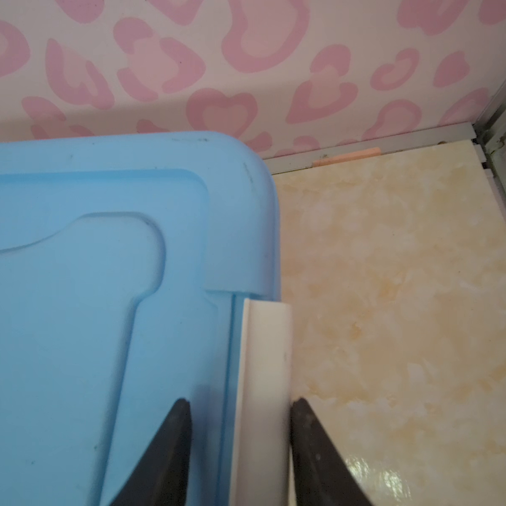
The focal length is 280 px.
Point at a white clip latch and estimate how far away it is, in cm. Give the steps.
Position in the image: (267, 351)
Edge pixels: (235, 402), (290, 403)
Span in the image = sqrt((290 - 235)^2 + (403 - 402)^2) = 55 px
Physical span: about 1.7 cm
Distance from the camera = focal length * physical span / span in the image = 280 * 1.7 / 55 = 8.7 cm
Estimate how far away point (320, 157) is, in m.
0.33
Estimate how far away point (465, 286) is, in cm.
25.4
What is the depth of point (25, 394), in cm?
10.8
